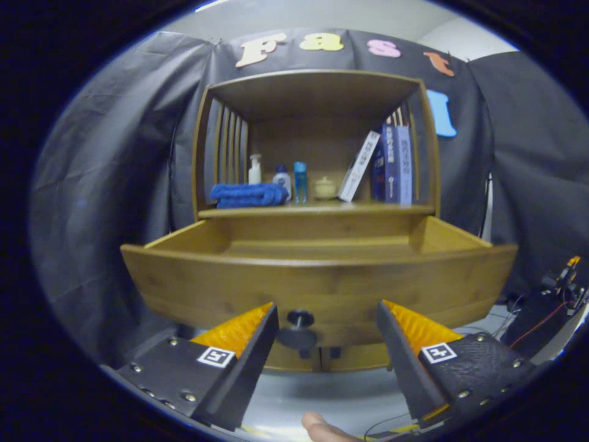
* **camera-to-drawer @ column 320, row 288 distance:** 151 mm
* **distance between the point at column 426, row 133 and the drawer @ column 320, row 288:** 454 mm
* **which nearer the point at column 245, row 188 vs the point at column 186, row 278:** The point at column 186, row 278
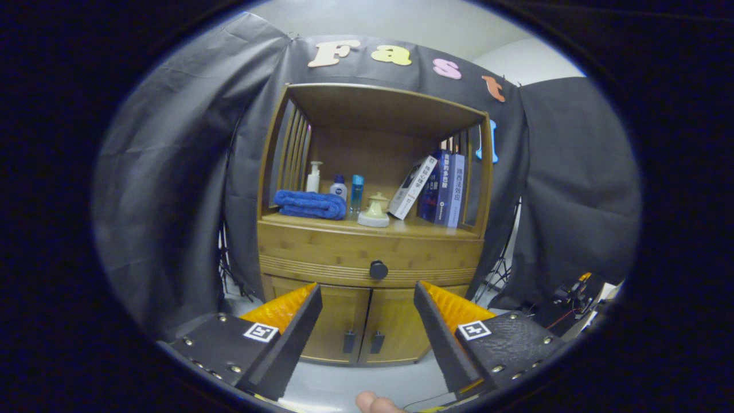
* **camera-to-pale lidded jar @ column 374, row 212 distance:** 445 mm
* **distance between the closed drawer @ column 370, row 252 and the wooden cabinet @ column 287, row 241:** 187 mm
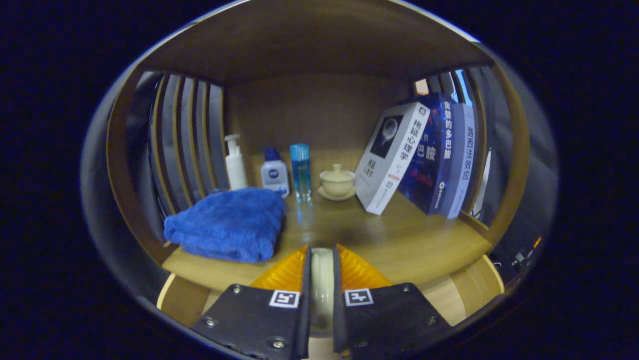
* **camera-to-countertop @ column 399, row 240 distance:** 214 mm
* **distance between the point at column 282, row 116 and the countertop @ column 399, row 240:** 404 mm
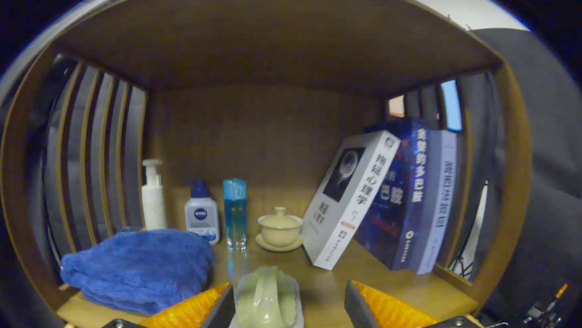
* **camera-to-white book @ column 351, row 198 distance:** 300 mm
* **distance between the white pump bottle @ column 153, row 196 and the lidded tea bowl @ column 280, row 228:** 240 mm
